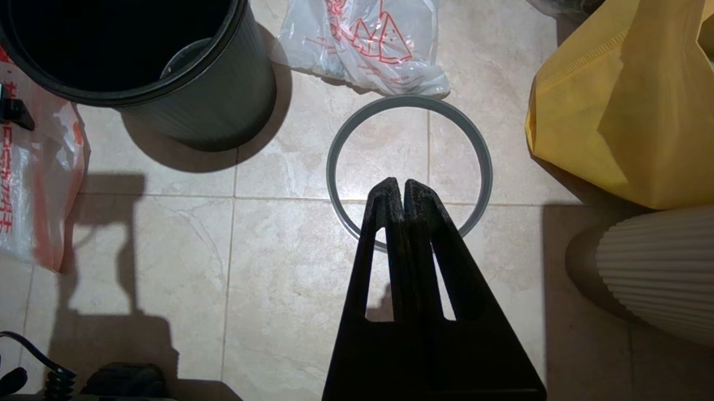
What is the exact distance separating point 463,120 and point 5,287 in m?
0.760

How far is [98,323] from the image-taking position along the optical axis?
2.081ft

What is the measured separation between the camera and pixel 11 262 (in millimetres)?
654

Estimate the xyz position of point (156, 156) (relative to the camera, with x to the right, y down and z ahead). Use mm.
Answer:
(-322, -71, 670)

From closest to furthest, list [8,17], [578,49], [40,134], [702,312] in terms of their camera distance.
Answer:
[702,312] → [8,17] → [578,49] → [40,134]

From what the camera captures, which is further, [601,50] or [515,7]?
[515,7]

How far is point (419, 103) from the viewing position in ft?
2.158

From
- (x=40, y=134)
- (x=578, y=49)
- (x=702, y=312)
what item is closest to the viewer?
(x=702, y=312)

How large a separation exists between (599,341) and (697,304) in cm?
26.1

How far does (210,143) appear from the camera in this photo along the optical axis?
61.6 centimetres

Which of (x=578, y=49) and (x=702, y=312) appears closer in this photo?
(x=702, y=312)

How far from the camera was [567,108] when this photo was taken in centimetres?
54.4

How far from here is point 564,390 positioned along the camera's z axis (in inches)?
23.44

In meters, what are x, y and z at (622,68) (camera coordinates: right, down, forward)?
(0.305, -0.152, 0.462)

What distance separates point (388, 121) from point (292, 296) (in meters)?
0.311

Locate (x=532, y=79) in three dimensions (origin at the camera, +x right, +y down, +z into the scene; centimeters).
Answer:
(28.1, -19.4, 65.3)

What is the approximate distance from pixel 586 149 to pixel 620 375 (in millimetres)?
347

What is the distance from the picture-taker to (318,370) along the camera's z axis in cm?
61.2

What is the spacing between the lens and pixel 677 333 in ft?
1.456

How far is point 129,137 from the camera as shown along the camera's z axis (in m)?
0.676

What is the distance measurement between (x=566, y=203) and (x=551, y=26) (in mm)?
289

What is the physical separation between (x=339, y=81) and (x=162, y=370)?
522 mm

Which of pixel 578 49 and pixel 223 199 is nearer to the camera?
pixel 578 49
